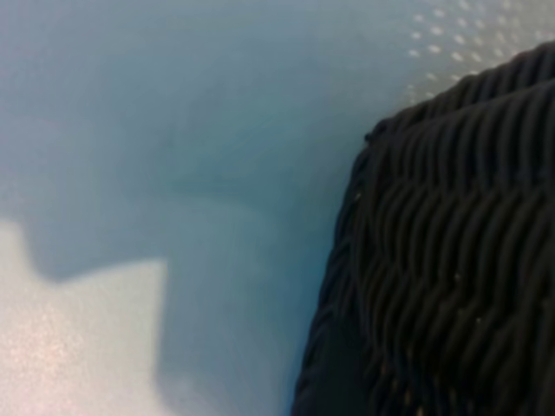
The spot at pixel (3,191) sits 5 inches from the camera.
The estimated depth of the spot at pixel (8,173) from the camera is 5 inches.
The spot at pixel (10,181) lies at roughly 5 inches from the camera.
